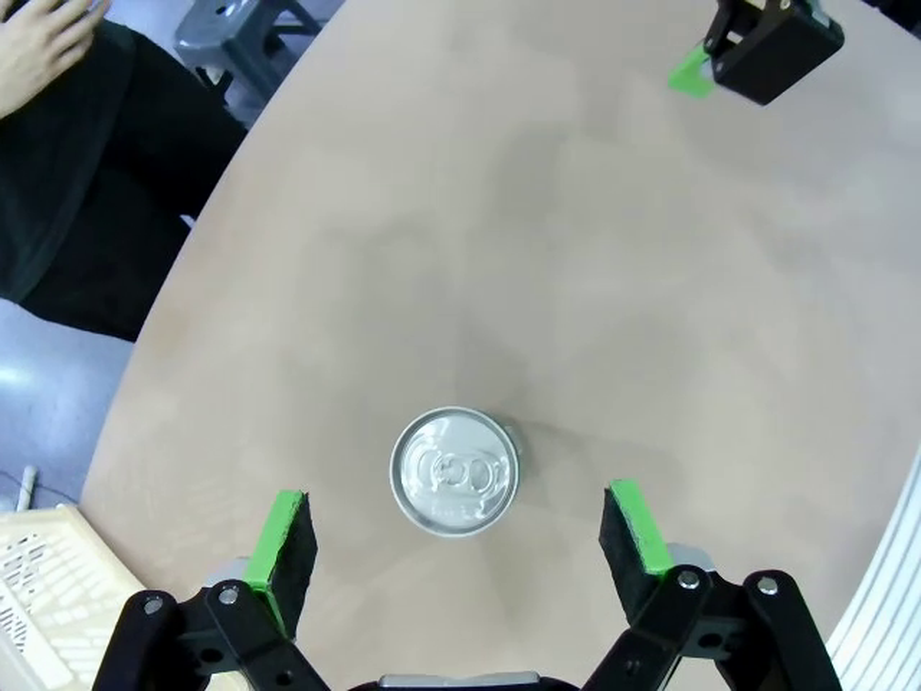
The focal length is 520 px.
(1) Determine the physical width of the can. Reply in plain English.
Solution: I'd say 5 centimeters.
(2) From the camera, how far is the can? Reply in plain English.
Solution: About 20 centimeters.
